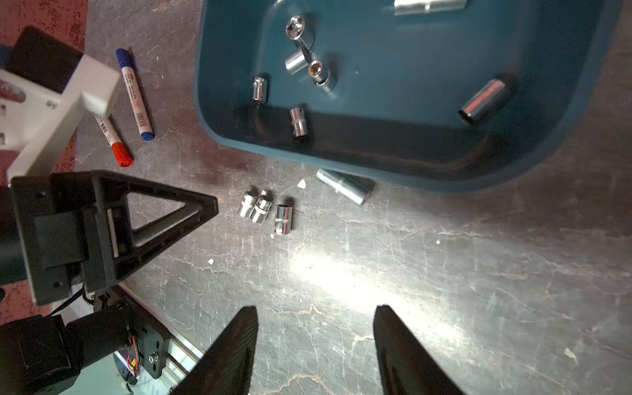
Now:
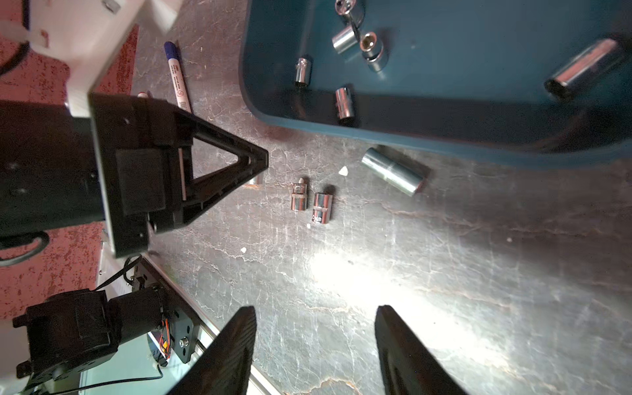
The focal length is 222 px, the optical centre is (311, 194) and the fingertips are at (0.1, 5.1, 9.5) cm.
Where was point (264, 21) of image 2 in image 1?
[217, 43]
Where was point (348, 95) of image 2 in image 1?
[302, 115]
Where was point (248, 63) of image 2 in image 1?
[202, 83]
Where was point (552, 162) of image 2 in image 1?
[464, 186]
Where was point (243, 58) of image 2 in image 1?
[198, 77]
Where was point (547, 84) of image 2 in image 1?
[459, 113]
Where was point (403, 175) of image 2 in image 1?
[351, 189]
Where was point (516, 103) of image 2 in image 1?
[439, 127]
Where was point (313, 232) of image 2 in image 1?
[276, 241]
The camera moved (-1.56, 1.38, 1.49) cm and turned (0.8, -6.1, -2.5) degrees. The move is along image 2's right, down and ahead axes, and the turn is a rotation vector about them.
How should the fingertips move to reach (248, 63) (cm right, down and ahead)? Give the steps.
In image 1: (202, 83)
Lens distortion: small, but non-square pixels can throw off triangulation
Depth ≈ 18.7 cm
Right of the camera ≈ -5.3 cm
Down from the camera ≈ -10.2 cm
Offset = (right, down, depth) − fingertips = (-5.3, -10.2, 18.7) − (0.1, 5.1, 9.5) = (-5.4, -15.3, 9.2) cm
Between the fingers? no
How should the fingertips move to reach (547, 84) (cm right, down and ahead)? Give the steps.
In image 1: (459, 113)
Lens distortion: small
Without the rotation = (459, 113) rotated by (-0.8, 6.1, 2.5) degrees = (499, 117)
Shift in x = 499 − 547 = -48 px
Pixels from centre = 499 − 311 = 188 px
Depth = (focal length × move right − pixels from centre × move ahead) / shift = (222 × (-1.56) − 188 × 1.49) / (-48) = (-346.32 − 280.12) / (-48) = -626.44 / (-48) = 13.1 cm
Right of the camera ≈ 14.0 cm
Down from the camera ≈ -6.0 cm
Offset = (right, down, depth) − fingertips = (14.0, -6.0, 13.1) − (0.1, 5.1, 9.5) = (13.9, -11.1, 3.6) cm
Between the fingers? no
